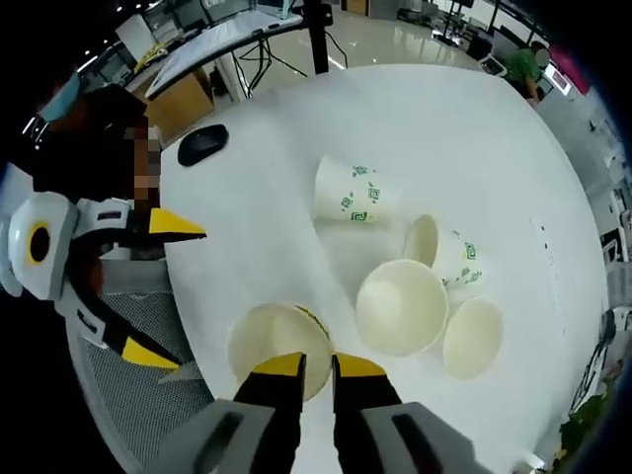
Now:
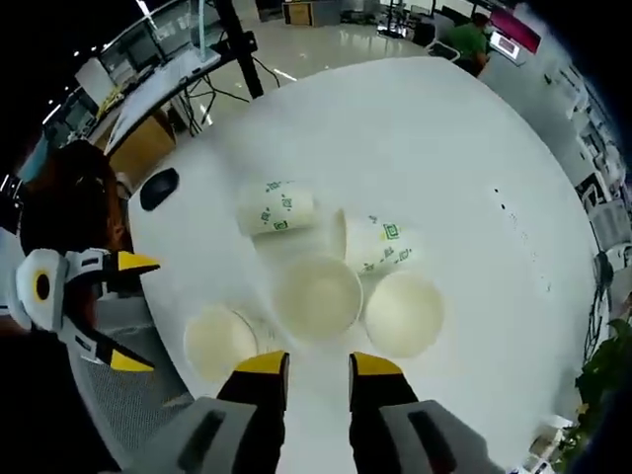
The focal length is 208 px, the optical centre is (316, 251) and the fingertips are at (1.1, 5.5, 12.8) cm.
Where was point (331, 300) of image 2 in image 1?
[415, 314]
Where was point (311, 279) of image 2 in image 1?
[397, 287]
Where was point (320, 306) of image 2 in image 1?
[404, 319]
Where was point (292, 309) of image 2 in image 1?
[372, 316]
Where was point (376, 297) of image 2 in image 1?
[456, 319]
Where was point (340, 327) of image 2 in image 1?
[420, 343]
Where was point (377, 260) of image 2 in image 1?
[454, 278]
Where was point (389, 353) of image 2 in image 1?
[452, 374]
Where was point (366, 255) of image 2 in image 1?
[449, 271]
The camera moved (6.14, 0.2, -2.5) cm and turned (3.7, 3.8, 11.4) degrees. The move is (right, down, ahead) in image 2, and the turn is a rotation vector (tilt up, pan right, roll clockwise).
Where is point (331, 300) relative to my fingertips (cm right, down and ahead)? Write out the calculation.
In image 1: (415, 314)
Lens distortion: too large to triangulate
Depth ≈ 16.5 cm
Right of the camera = (x - centre x) * depth / focal length = (331 - 316) * 16.5 / 208 = 1.2 cm
Down from the camera = (y - centre y) * depth / focal length = (300 - 251) * 16.5 / 208 = 3.9 cm
From the fingertips = (right, down, depth) - fingertips = (1.2, 3.9, 16.5) - (1.1, 5.5, 12.8) = (0.1, -1.6, 3.7) cm
Between the fingers? no
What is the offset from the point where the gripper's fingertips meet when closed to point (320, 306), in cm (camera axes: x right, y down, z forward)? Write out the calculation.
In image 1: (404, 319)
Lens distortion: too large to triangulate
Depth ≈ 16.5 cm
Right of the camera = (x - centre x) * depth / focal length = (320 - 316) * 16.5 / 208 = 0.3 cm
Down from the camera = (y - centre y) * depth / focal length = (306 - 251) * 16.5 / 208 = 4.4 cm
From the fingertips = (right, down, depth) - fingertips = (0.3, 4.4, 16.5) - (1.1, 5.5, 12.8) = (-0.8, -1.1, 3.7) cm
Between the fingers? no
